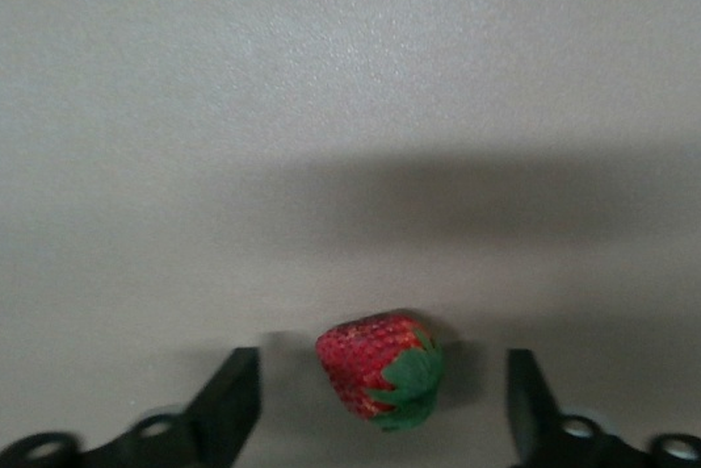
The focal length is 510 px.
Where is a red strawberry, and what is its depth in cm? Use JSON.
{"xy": [382, 359], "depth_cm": 14.2}
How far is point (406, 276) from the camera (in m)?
0.16
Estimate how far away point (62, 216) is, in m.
0.16
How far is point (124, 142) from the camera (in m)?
0.15
